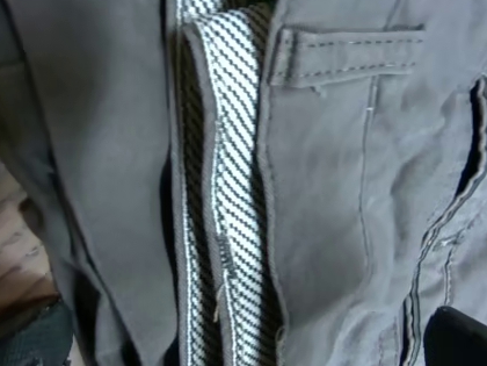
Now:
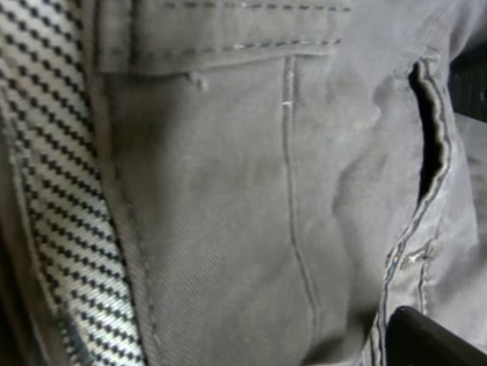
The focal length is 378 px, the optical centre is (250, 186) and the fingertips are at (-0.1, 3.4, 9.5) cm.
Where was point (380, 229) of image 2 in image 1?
[425, 212]
